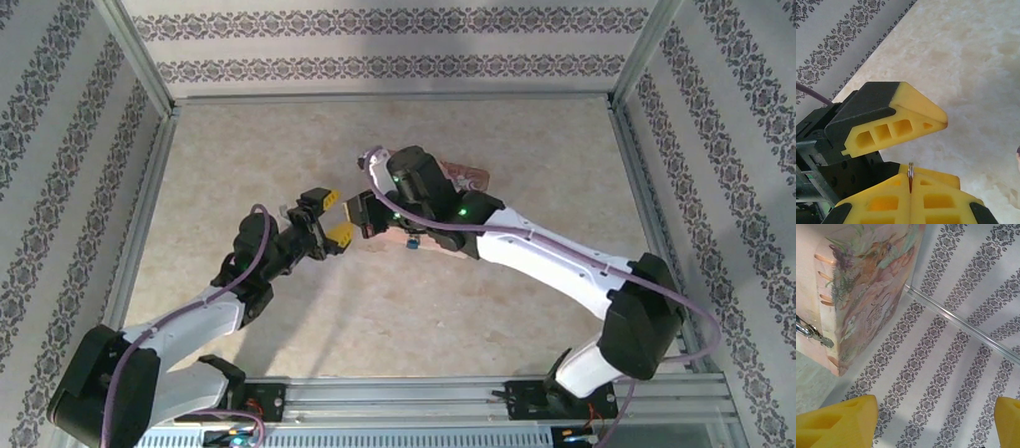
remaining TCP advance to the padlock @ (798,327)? 11.3 centimeters.
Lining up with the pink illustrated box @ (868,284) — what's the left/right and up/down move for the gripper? Left: 7.3 centimeters, then up: 3.7 centimeters.
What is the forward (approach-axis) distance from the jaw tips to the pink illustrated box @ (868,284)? 13.2 centimeters.
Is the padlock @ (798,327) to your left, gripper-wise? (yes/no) Yes.
